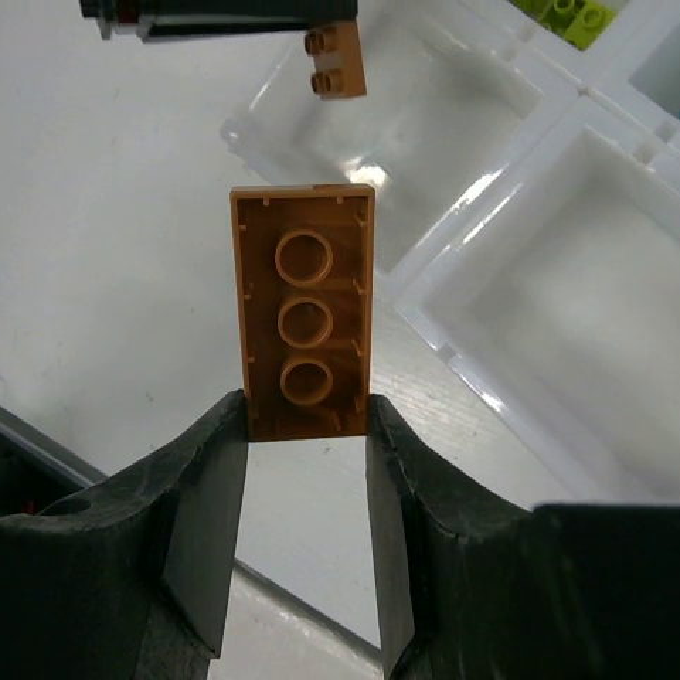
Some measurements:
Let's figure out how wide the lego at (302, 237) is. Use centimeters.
3.0 centimeters
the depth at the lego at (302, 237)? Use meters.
0.123 meters
